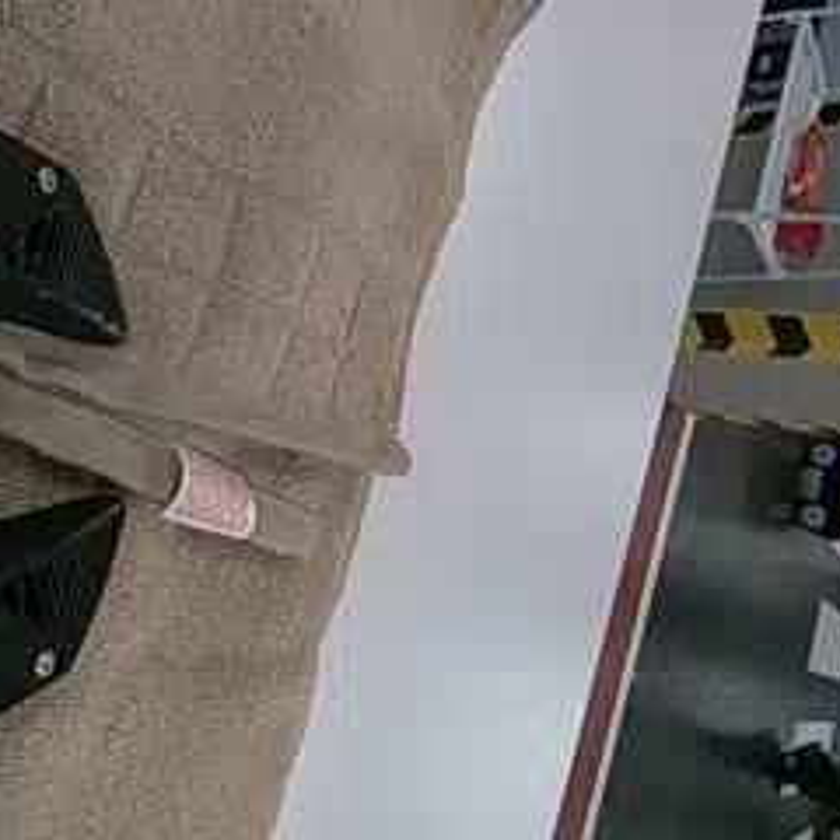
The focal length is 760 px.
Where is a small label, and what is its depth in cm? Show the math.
Location: (211, 505)
Endpoints: (204, 531), (220, 466)
Size in pixels = √((220 - 204)² + (531 - 466)²) = 67 px
True size ≈ 1.9 cm
Distance from the camera = focal length · true size / size in pixels = 760 · 1.9 / 67 = 21.6 cm
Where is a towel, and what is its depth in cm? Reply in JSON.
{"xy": [253, 124], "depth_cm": 22.1}
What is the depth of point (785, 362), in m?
2.066
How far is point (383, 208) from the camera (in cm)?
25.8
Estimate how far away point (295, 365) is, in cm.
23.9
